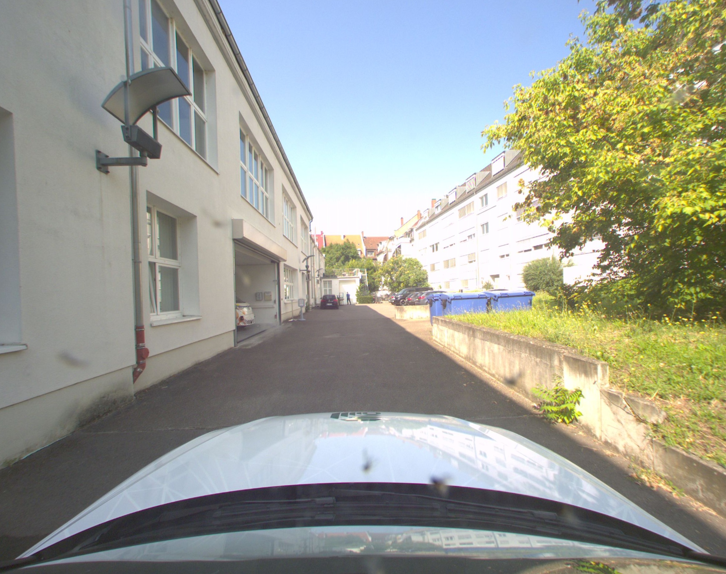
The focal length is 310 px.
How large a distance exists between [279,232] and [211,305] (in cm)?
885

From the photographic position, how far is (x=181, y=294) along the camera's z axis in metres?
6.78

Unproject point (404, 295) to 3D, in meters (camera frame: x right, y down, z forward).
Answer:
(4.29, 0.94, 33.13)

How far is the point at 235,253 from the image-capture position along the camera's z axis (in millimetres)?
10282

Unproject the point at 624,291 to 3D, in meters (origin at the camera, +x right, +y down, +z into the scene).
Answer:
(4.75, 0.08, 5.80)

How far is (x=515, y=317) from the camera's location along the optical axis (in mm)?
6508

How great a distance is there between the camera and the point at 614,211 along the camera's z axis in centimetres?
627

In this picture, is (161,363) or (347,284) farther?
(347,284)

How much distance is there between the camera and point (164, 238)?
264 inches

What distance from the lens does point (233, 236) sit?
899 centimetres

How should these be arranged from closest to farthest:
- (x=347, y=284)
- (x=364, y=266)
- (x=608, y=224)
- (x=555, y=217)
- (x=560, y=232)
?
(x=555, y=217), (x=608, y=224), (x=560, y=232), (x=347, y=284), (x=364, y=266)

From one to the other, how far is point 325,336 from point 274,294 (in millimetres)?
4960

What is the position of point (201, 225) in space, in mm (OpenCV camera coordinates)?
(-3807, -1416, 7084)

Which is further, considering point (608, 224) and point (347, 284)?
point (347, 284)

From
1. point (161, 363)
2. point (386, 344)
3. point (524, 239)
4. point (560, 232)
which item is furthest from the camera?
point (524, 239)

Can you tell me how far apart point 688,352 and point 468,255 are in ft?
123

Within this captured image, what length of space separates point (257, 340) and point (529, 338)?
29.2 feet

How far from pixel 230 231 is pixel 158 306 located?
12.1 ft

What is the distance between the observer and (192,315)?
22.5 ft

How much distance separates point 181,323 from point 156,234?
6.33 ft

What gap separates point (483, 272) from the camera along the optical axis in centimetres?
3584

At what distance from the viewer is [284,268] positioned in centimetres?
1640

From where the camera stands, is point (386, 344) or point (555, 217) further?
point (386, 344)
